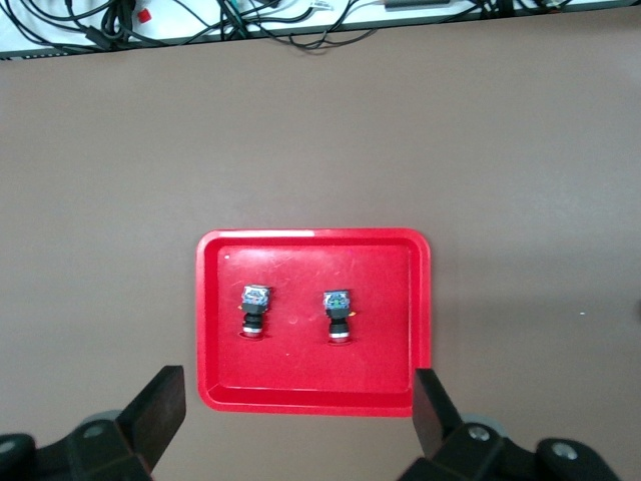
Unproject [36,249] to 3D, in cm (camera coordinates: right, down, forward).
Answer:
(-45.6, 0.7, 61.1)

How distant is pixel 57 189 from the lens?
1.996 feet

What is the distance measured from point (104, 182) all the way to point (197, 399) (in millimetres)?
366

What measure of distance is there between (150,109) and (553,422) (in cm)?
75.8

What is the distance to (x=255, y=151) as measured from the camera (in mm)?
585

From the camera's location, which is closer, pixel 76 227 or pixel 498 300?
pixel 498 300

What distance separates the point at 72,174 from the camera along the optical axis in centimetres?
60.7

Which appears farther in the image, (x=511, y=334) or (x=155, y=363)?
(x=155, y=363)

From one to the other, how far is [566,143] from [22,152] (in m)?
0.829

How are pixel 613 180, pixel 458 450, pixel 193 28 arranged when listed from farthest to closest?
pixel 193 28 > pixel 613 180 > pixel 458 450

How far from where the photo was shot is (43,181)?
0.610 meters

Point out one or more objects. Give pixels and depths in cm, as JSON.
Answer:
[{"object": "red tray", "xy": [312, 396], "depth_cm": 56.9}]

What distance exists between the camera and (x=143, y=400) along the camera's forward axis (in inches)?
4.81

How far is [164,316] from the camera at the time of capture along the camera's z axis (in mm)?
596

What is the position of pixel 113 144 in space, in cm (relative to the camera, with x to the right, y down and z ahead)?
(-32.8, -15.6, 60.1)

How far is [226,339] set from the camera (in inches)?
23.15

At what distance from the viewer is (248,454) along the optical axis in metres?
0.587

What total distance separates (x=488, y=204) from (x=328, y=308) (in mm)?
275
